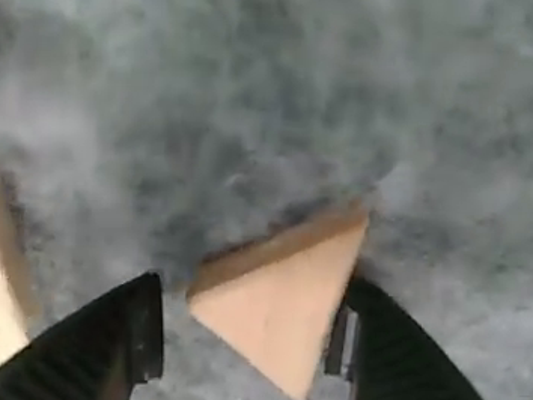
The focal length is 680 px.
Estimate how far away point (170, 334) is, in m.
0.13
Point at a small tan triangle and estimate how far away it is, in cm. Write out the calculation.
Location: (267, 296)
Opposite edges: (207, 261), (336, 308)
Apparent span = √((336 - 207)² + (308 - 261)²) = 137 px
Real span ≈ 2.2 cm
Distance = focal length · real span / apparent span = 680 · 2.2 / 137 = 10.9 cm
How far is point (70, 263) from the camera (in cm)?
11.7
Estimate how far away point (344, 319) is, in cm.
11.1
